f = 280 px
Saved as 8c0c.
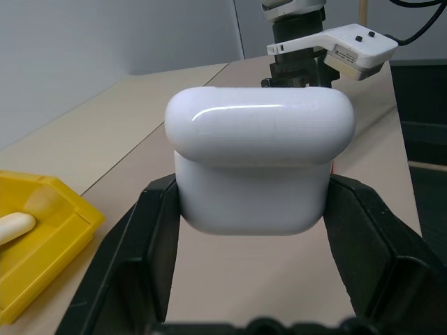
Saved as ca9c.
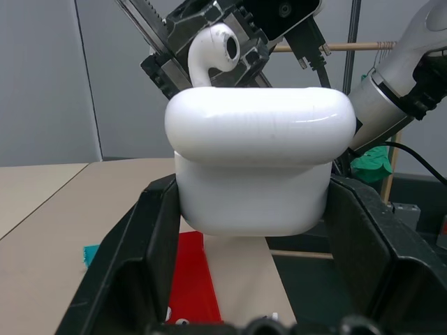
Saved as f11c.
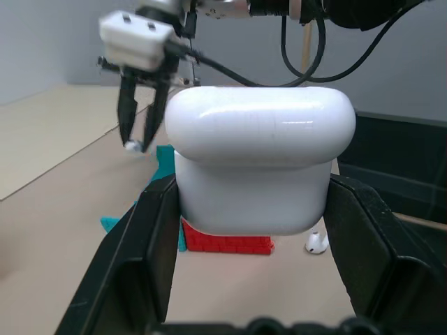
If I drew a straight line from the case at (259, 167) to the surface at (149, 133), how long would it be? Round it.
25 cm
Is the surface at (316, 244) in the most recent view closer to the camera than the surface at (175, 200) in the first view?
no
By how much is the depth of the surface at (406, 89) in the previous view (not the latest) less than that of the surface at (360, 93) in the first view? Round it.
12 cm
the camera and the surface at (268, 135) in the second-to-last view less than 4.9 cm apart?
no
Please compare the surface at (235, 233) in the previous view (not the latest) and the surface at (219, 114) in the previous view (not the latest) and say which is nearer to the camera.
the surface at (219, 114) in the previous view (not the latest)
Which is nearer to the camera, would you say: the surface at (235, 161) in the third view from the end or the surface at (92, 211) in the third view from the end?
the surface at (235, 161) in the third view from the end
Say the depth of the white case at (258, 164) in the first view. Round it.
8 cm
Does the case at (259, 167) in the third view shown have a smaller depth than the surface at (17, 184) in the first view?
yes
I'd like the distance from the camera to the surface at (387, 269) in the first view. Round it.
6 cm
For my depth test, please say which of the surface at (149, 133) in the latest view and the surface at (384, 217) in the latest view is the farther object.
the surface at (149, 133) in the latest view
